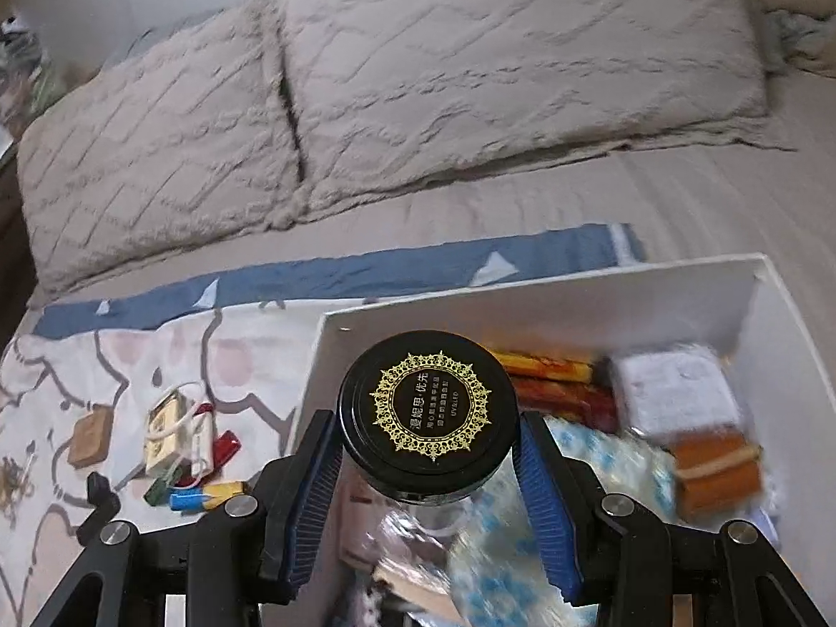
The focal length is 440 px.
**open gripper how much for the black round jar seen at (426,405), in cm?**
4.7 centimetres

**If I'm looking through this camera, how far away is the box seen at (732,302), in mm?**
219 millimetres

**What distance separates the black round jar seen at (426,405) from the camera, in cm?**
11.2 centimetres

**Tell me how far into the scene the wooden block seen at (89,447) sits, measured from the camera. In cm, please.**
37.7 centimetres

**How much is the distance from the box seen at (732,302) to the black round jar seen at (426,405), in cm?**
21.3 centimetres

